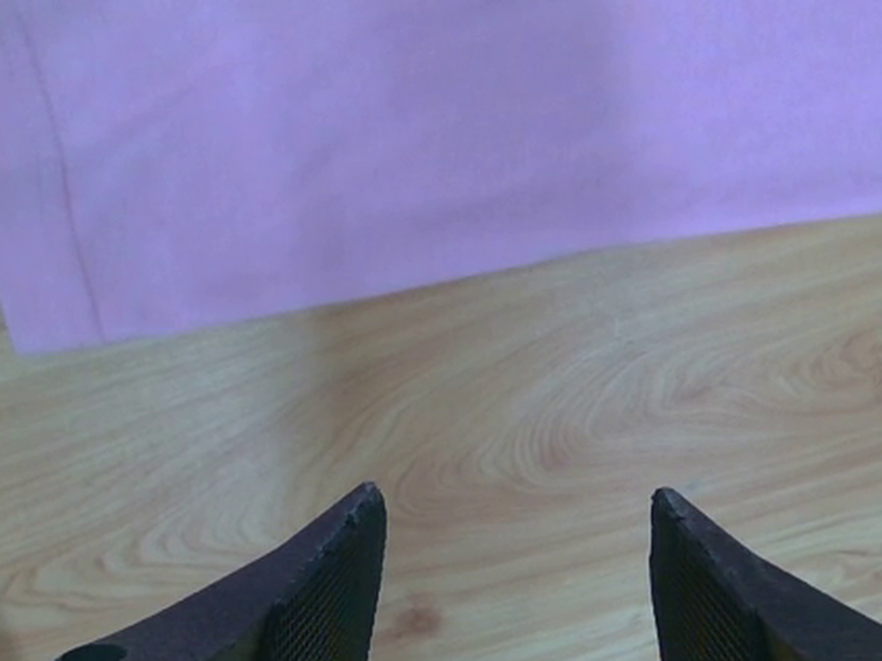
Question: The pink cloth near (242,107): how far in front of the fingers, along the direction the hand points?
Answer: I'd say 5.4 inches.

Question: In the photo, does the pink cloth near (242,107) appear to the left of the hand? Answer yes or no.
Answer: Yes.

